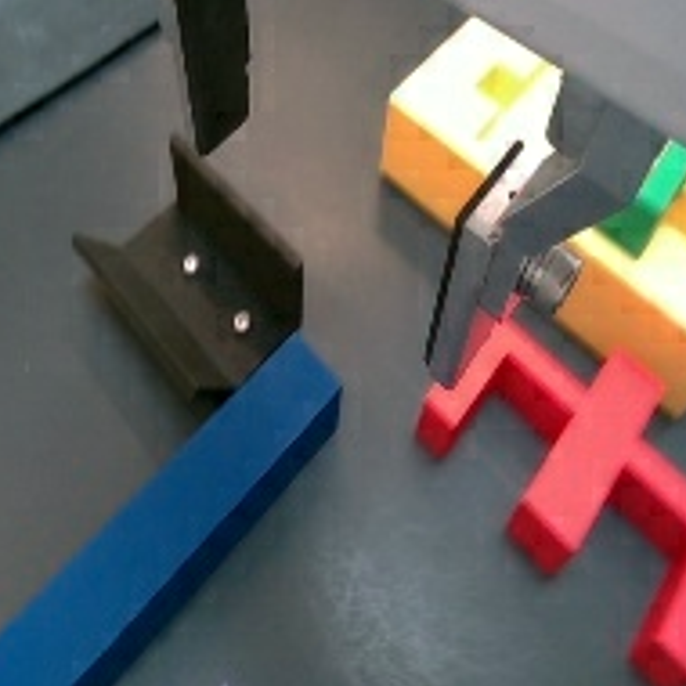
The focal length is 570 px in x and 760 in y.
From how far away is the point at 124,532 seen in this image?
0.260 meters

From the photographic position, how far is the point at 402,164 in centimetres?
40.9

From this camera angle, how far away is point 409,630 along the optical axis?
290 mm

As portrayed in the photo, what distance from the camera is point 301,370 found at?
12.10 inches

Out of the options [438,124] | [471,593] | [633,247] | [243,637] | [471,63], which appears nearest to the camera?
[243,637]

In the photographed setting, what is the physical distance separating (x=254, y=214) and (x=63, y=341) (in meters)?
0.138

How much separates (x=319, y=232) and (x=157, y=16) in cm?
23.5

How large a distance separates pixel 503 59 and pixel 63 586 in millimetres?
376

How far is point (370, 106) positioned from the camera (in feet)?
1.522

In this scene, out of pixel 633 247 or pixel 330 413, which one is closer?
pixel 330 413

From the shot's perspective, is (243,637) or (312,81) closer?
(243,637)

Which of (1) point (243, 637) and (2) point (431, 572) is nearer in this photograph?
(1) point (243, 637)

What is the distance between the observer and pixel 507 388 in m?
0.347

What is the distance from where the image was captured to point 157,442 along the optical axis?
32.1 centimetres

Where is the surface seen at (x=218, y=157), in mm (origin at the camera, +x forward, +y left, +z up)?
(429, 97, 108)

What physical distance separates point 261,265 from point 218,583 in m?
0.143

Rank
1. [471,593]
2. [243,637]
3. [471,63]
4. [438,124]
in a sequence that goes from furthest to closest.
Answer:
[471,63]
[438,124]
[471,593]
[243,637]

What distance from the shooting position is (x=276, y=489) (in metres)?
0.305

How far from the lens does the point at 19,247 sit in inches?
14.74

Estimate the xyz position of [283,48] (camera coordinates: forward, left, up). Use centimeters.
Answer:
(49.1, 5.3, 19.4)

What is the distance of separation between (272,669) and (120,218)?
0.255m

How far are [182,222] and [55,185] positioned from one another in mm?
106

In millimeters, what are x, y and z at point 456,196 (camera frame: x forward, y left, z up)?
(387, -76, 74)
